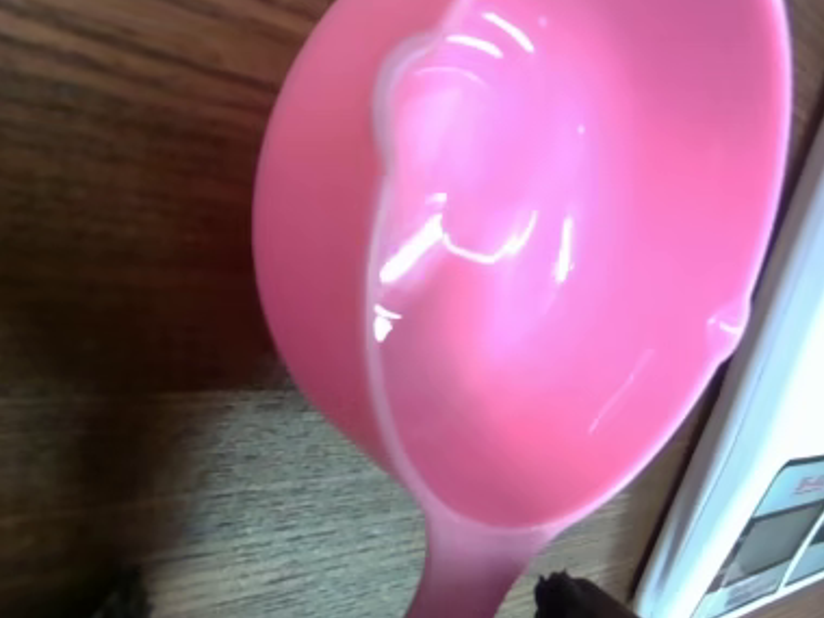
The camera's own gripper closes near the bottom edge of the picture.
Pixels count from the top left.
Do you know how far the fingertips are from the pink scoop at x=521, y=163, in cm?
6.8 cm.

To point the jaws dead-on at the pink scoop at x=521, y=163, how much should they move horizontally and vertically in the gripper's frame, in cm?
Right 2.5 cm, up 5.3 cm.

